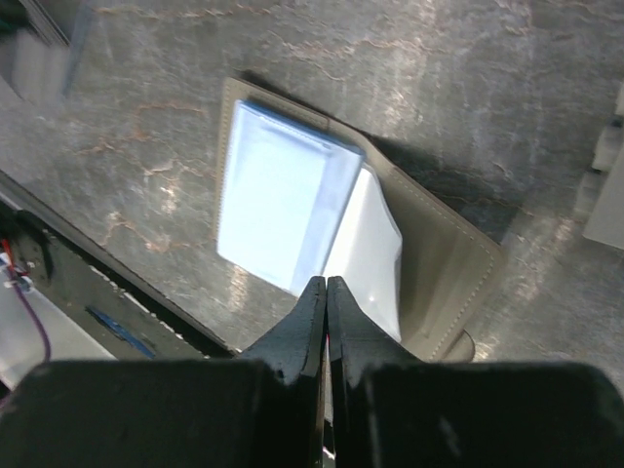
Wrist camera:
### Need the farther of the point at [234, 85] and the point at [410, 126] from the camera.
the point at [234, 85]

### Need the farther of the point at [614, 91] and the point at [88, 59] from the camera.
the point at [88, 59]

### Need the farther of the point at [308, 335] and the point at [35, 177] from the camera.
the point at [35, 177]

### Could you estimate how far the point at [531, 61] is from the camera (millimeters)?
about 139 mm

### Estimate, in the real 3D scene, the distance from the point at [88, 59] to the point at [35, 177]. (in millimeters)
about 173 mm

